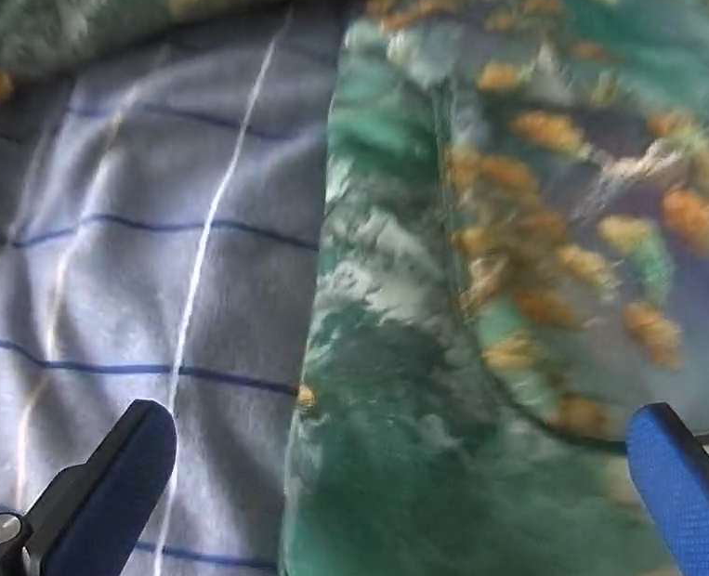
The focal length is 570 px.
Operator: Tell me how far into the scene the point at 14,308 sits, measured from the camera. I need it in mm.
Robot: The depth is 203 mm.
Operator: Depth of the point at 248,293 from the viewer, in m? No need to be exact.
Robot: About 0.19 m.
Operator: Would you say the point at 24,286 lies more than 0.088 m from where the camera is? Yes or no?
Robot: yes
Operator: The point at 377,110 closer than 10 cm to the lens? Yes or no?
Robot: no
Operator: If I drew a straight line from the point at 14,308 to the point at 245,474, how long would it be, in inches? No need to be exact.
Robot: approx 5 in
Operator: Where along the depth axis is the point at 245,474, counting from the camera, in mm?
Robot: Around 158 mm.
